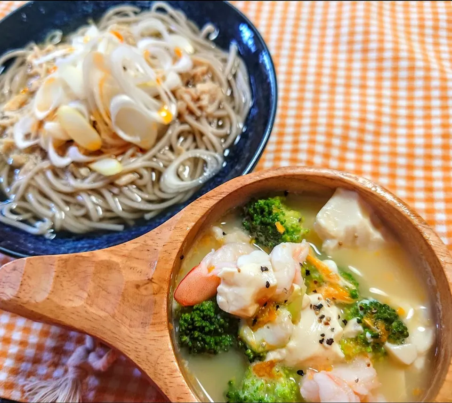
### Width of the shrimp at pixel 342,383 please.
0.016 meters

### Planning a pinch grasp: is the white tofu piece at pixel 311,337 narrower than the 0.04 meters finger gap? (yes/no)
yes

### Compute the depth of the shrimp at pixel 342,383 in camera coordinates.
0.267 meters

